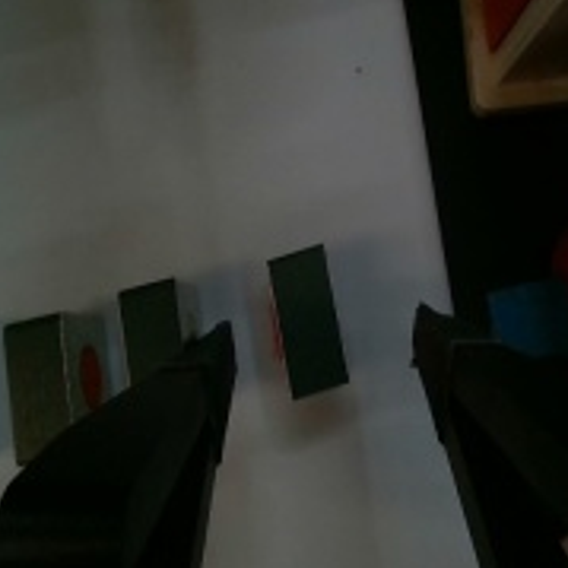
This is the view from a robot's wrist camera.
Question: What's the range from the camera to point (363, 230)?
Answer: about 21.2 centimeters

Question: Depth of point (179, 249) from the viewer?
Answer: about 21.4 centimeters

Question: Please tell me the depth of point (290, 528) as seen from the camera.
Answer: about 20.5 centimeters

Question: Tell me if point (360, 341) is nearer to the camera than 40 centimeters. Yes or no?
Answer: yes

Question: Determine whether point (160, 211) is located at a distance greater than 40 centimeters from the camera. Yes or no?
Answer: no

